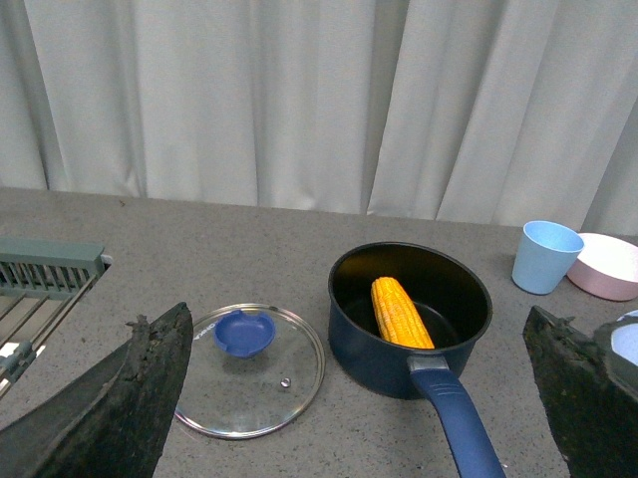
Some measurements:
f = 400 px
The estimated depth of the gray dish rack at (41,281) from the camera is 603 millimeters.
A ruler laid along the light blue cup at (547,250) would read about 102 millimeters.
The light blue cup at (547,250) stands 80 millimeters high.
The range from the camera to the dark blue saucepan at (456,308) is 469 millimeters.
